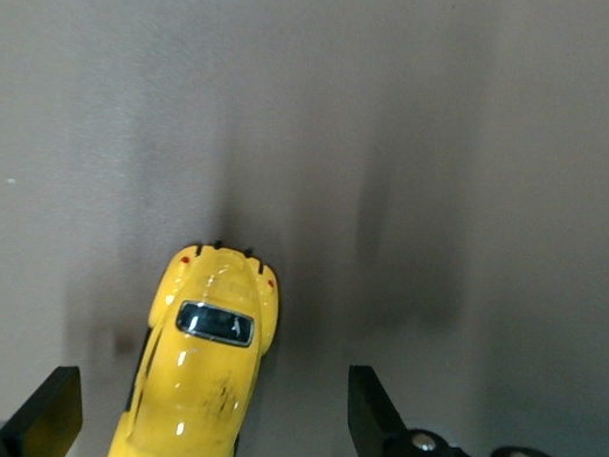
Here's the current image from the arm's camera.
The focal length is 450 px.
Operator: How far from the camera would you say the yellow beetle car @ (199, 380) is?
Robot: Looks like 13.9 cm.
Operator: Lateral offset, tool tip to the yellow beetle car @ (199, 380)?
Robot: Probably 0.3 cm left.
